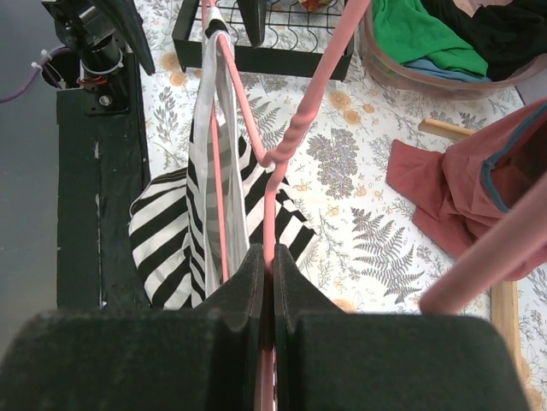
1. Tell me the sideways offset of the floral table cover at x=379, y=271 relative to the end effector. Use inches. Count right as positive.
6.2
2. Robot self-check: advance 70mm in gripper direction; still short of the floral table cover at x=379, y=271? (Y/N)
Y
